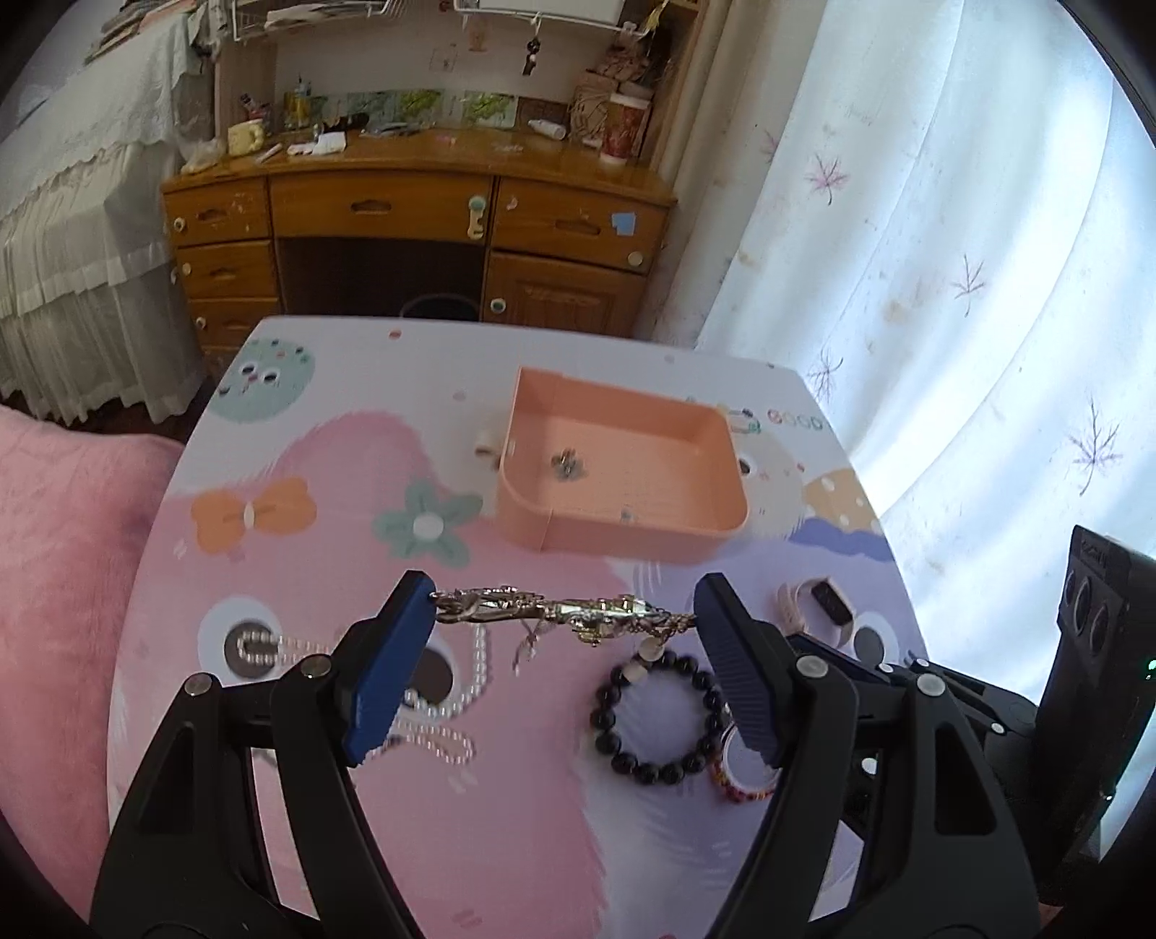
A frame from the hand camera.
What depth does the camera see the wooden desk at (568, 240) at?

32.1 inches from the camera.

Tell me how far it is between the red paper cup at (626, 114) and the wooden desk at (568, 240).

roughly 13.9 inches

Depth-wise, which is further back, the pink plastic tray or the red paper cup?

The farther one is the red paper cup.

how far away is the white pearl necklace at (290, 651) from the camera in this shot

I'd estimate 8.5 inches.

